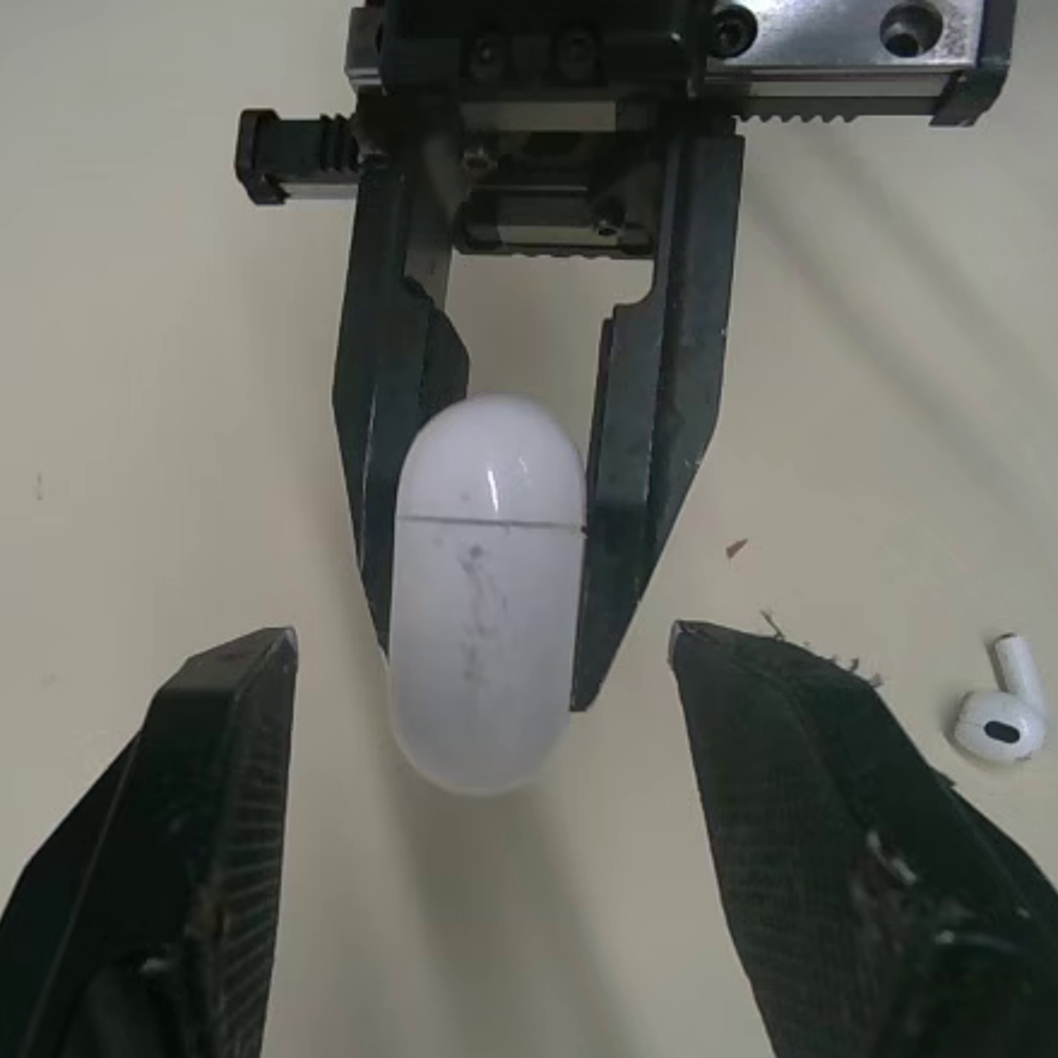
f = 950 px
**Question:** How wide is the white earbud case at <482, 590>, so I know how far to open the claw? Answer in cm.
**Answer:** approximately 1.9 cm

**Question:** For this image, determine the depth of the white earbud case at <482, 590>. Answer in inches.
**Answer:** approximately 3.7 in

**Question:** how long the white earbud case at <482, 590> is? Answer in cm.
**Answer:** approximately 4.3 cm

